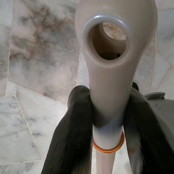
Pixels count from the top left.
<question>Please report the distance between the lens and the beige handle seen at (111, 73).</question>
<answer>60 millimetres.</answer>
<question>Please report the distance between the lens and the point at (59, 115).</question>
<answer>682 millimetres.</answer>
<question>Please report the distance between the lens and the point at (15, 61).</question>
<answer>691 millimetres.</answer>
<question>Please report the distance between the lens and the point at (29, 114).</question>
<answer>704 millimetres.</answer>
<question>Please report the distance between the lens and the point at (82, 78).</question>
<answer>651 millimetres.</answer>
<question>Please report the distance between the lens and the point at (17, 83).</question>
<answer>699 millimetres.</answer>
